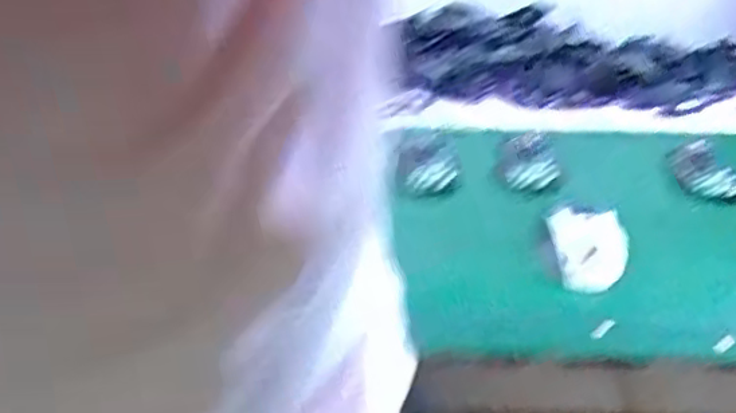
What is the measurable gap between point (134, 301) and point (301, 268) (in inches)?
2.22

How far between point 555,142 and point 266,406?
2.098 feet

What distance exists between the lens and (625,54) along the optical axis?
1.083 m

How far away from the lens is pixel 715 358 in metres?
0.550

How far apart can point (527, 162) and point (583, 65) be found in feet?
1.098

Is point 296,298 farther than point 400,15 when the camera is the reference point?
No

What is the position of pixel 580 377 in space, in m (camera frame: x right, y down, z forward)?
(0.151, 0.122, 0.549)

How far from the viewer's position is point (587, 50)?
110.6cm

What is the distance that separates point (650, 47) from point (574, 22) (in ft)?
0.423

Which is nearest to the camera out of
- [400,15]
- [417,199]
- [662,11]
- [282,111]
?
[282,111]

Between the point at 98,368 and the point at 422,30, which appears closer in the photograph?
the point at 98,368

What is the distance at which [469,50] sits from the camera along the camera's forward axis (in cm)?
109.5

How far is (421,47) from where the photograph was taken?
1102mm

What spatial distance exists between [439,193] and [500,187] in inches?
2.60

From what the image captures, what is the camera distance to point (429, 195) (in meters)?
0.762

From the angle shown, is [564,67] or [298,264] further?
[564,67]

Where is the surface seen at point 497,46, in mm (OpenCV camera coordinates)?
(184, -228, 1095)

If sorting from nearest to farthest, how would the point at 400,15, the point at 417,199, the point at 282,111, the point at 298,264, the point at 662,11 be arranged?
1. the point at 282,111
2. the point at 298,264
3. the point at 417,199
4. the point at 400,15
5. the point at 662,11

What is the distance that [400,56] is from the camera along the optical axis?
1089 mm

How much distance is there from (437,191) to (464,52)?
0.385 m

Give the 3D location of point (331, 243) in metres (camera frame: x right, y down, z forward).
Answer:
(-0.013, 0.013, 0.261)

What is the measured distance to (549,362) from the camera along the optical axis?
0.548 metres

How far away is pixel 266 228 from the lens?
9.50 inches
